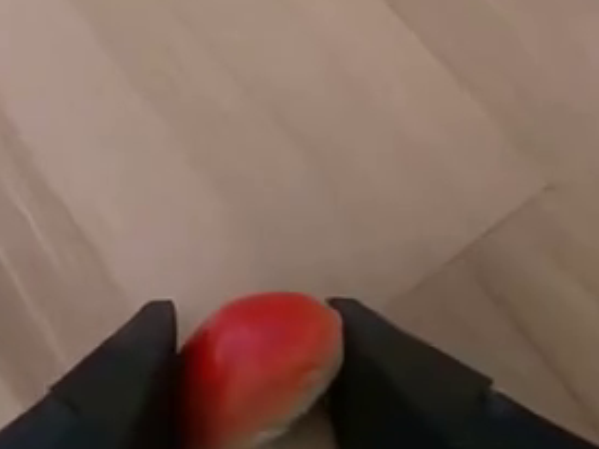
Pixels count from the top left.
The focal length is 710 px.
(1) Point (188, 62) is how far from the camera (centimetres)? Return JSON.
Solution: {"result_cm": 12.2}
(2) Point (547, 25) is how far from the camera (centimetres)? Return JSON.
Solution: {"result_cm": 12.9}
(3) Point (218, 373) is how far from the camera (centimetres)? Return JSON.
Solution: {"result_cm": 8.9}
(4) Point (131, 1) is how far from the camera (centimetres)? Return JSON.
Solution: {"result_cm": 12.4}
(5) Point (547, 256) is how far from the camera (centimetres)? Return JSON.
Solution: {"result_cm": 11.8}
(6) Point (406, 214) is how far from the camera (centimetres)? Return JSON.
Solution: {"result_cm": 11.8}
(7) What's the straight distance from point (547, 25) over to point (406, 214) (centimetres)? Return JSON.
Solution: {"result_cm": 4.3}
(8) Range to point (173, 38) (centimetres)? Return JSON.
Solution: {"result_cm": 12.3}
